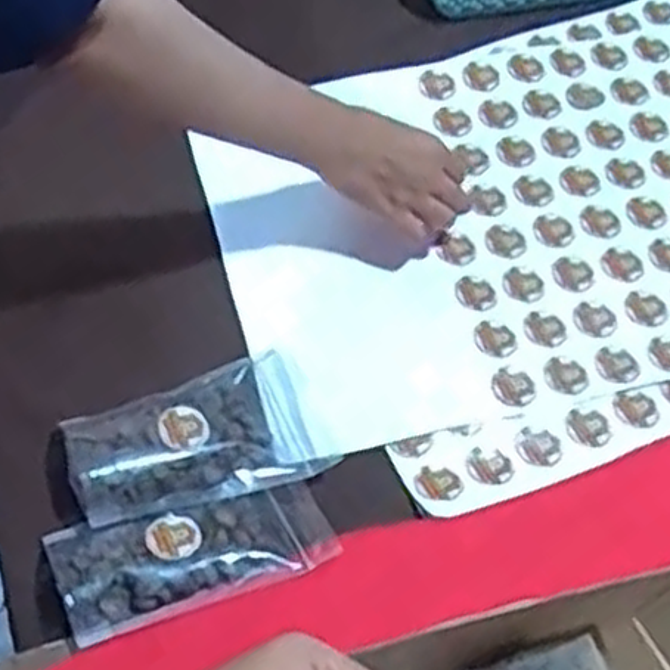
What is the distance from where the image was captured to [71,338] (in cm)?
73.3

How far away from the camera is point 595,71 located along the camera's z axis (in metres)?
0.896

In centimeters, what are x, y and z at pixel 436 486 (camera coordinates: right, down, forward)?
(6.4, 10.0, 69.7)

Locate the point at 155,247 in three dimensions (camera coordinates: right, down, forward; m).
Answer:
(-0.135, -0.066, 0.752)

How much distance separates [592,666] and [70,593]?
0.299m

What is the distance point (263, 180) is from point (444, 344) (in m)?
0.185

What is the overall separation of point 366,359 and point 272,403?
0.085 metres

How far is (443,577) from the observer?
0.635m

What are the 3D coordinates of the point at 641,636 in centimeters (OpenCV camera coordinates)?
(17.3, 17.3, 62.7)

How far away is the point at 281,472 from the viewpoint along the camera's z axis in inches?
26.70

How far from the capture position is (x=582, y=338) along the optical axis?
77.3cm

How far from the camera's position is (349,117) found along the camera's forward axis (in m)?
0.700

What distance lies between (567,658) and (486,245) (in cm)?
32.2

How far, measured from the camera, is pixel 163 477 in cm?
65.2

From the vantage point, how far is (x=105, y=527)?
0.637m

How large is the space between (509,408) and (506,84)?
294 millimetres

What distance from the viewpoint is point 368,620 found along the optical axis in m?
0.609
